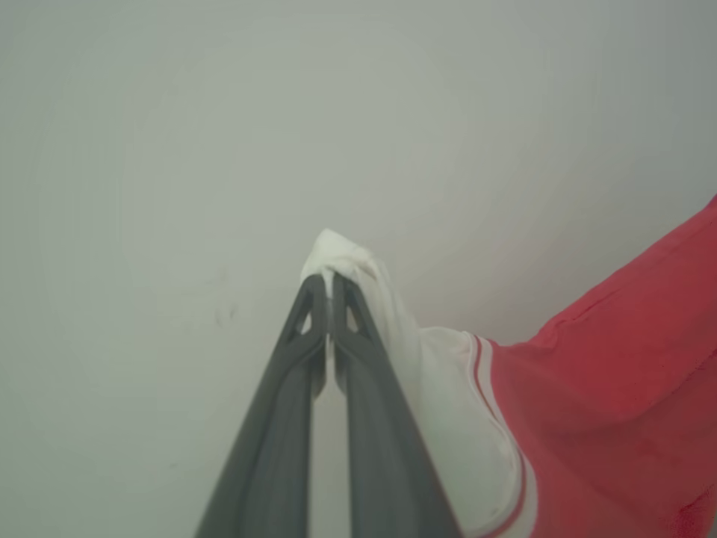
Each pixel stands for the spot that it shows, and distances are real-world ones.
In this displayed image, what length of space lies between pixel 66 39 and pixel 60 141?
0.262ft

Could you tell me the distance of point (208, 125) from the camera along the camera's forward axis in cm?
31.8

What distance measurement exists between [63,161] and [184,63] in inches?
5.05

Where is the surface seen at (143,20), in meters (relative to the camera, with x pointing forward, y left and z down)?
(0.280, 0.176, -0.203)

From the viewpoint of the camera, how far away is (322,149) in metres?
0.355

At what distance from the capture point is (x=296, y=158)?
1.147 feet

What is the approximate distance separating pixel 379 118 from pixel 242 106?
0.441ft

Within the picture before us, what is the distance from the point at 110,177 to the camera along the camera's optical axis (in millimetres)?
300

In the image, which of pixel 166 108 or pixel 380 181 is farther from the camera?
pixel 380 181

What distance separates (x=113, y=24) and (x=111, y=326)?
256mm

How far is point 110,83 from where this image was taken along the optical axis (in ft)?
0.933

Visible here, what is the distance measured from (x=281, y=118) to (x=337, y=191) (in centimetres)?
8.8

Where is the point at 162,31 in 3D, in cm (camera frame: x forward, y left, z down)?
(28.7, 16.3, -19.8)

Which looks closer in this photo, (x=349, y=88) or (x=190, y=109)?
(x=190, y=109)

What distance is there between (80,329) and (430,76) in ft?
1.387

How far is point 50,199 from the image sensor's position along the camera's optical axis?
286mm

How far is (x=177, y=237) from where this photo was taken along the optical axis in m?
0.329

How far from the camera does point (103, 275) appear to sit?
315mm

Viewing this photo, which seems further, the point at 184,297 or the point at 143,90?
the point at 184,297

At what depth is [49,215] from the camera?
0.949 ft

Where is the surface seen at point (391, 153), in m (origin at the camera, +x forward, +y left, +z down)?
(0.383, -0.036, -0.122)
